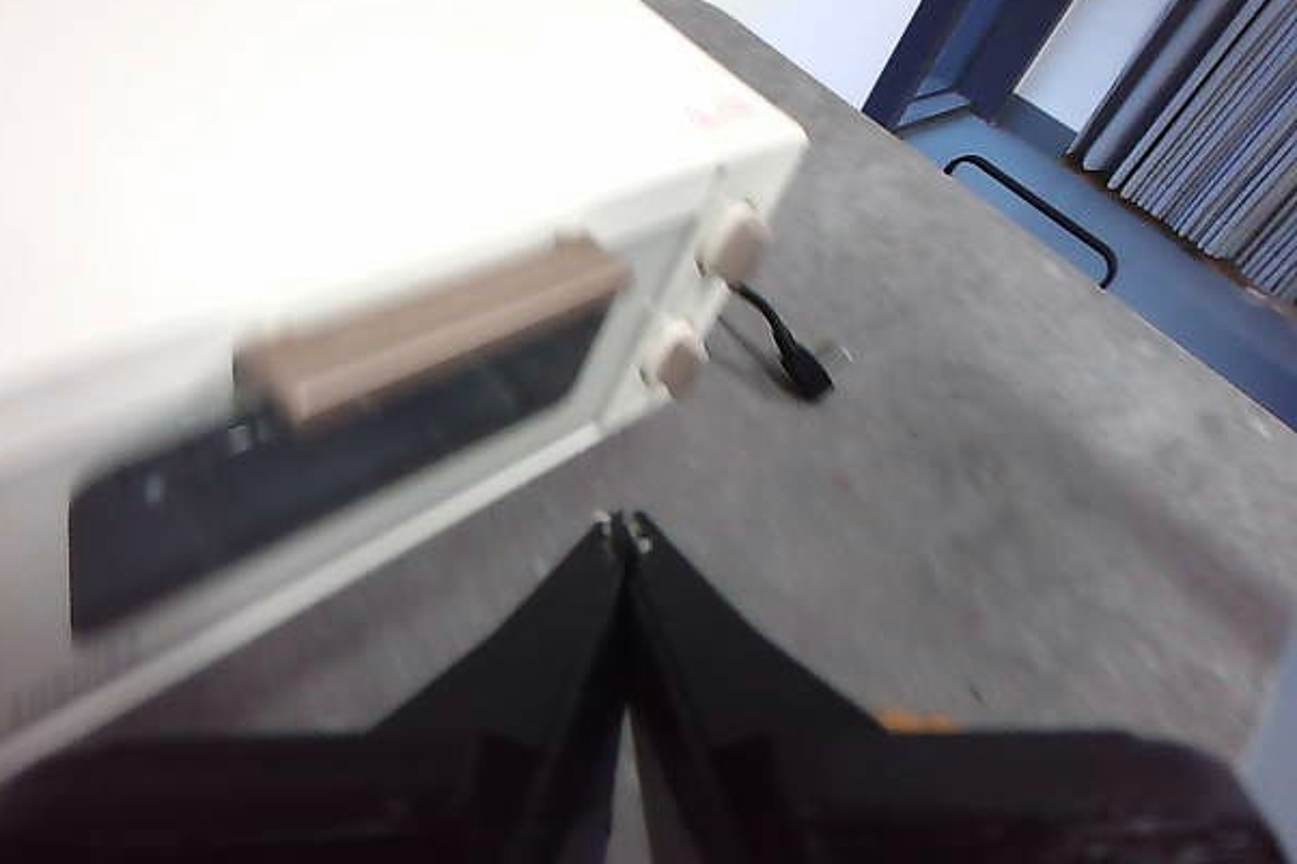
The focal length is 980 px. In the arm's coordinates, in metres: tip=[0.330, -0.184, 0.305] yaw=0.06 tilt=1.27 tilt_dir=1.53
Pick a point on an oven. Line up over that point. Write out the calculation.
Oven: at (240, 154)
Where the gripper would land: below the image
Offset right in the image ~ -0.098 m
Offset up in the image ~ 0.189 m
Image right, in the arm's axes = (cos(yaw), sin(yaw)) = (cos(0.06), sin(0.06)) = (0.998, 0.060)
Image up, in the arm's axes = (-sin(yaw), cos(yaw)) = (-0.060, 0.998)
Move = offset right * image right + offset up * image up = -0.098 * (0.998, 0.060) + 0.189 * (-0.060, 0.998) = (-0.109, 0.183) m
Target = tip + move = (0.330, -0.184) + (-0.109, 0.183) = (0.221, -0.001) m
Distance to move = sqrt((-0.109)**2 + 0.183**2) = 0.213 m
Already lined up (within 0.02 m)? 0.213 >= 0.02, so no
